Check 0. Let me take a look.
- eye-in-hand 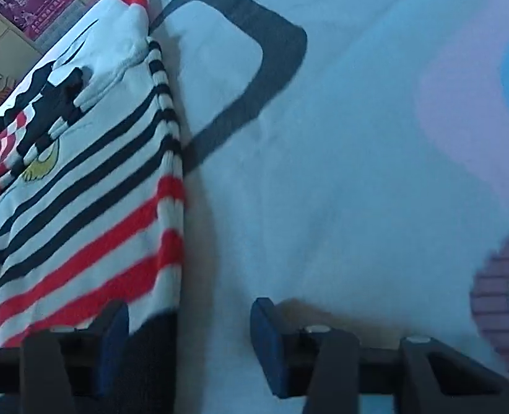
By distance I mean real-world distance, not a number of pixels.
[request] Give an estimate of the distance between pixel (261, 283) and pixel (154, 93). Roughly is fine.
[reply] 19 cm
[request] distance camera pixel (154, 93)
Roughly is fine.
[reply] 31 cm
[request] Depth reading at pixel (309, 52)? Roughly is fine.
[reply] 23 cm
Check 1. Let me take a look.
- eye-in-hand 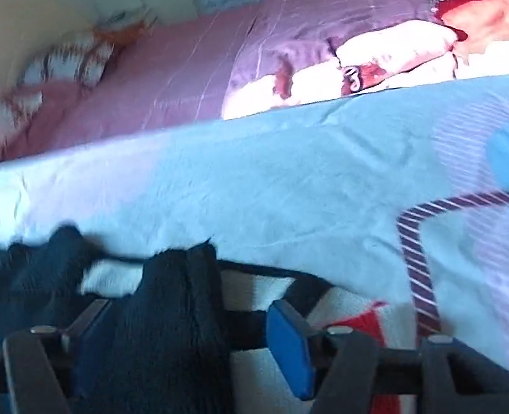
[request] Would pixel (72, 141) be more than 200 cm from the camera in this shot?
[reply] no
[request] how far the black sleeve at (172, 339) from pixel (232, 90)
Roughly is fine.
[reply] 94 cm
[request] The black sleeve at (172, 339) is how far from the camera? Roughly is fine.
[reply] 18 cm
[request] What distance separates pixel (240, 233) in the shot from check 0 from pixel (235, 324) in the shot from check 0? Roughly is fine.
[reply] 4 cm
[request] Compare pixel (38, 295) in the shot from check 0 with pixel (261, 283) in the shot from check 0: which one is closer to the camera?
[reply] pixel (261, 283) in the shot from check 0
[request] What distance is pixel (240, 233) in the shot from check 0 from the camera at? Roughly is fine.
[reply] 19 cm
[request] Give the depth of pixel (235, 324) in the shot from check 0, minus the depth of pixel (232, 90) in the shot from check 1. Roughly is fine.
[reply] -89 cm
